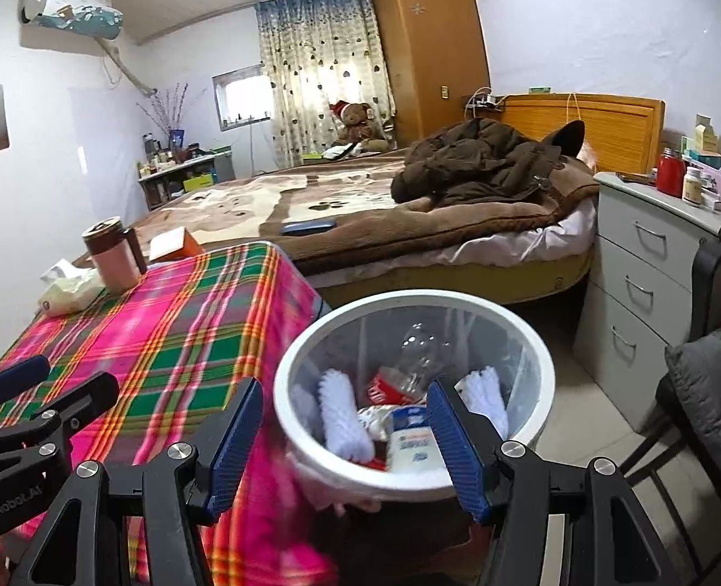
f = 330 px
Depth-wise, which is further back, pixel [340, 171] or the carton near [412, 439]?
pixel [340, 171]
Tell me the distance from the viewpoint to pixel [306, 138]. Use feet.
8.4
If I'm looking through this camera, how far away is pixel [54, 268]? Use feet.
1.5
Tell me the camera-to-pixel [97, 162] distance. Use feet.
5.3
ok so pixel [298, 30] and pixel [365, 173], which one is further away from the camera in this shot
pixel [298, 30]
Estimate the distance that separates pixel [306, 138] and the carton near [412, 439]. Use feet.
9.1
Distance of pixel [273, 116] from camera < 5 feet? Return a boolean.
false
